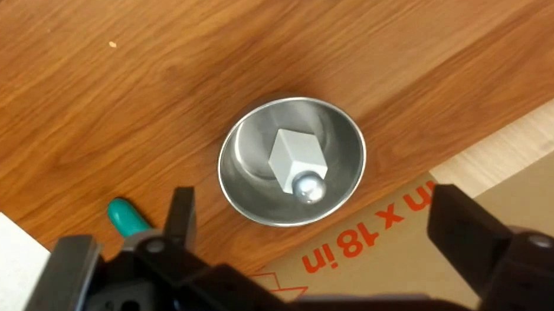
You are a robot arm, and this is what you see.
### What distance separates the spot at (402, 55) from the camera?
~14.6 in

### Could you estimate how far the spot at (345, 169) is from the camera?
~14.8 in

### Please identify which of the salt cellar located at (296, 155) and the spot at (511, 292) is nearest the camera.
the spot at (511, 292)

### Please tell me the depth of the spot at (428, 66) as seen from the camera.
~14.9 in

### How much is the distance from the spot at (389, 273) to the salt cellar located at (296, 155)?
~5.8 in

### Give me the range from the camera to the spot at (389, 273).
~15.9 in

